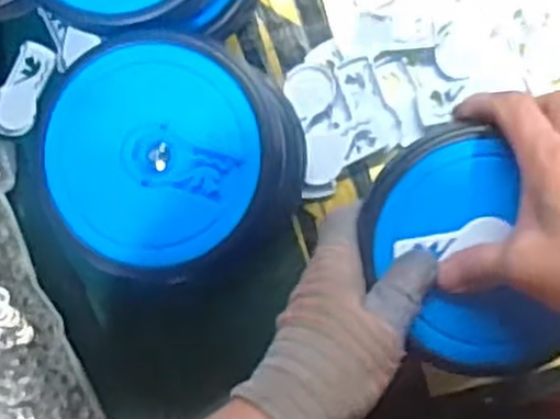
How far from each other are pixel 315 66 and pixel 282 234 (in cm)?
11.3

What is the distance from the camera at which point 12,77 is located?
58.0 cm

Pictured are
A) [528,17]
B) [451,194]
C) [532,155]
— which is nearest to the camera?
[532,155]

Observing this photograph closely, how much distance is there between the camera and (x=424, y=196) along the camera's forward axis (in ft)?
1.457

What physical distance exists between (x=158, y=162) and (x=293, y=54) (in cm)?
15.1

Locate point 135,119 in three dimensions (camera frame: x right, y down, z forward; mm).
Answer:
(-76, -48, 450)

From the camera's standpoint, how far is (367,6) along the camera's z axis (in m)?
0.565

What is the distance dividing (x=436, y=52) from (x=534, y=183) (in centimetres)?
18.4

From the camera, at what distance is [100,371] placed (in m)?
0.565

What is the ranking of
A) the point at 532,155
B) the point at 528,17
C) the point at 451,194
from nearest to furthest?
the point at 532,155
the point at 451,194
the point at 528,17

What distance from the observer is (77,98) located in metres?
0.447

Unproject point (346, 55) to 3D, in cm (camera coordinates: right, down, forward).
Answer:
(4.4, -10.3, 56.4)

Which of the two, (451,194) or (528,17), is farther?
(528,17)

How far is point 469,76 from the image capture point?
55.6cm

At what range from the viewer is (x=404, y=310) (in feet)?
1.376

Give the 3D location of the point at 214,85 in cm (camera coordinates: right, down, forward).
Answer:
(-3.4, -6.5, 43.9)

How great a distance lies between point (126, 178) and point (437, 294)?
0.175 metres

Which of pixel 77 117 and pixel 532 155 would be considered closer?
pixel 532 155

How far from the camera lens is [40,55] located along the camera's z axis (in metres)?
0.583

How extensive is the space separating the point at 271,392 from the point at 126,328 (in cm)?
19.7

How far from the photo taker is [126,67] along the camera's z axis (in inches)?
17.46

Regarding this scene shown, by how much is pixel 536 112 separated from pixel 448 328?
0.121 metres
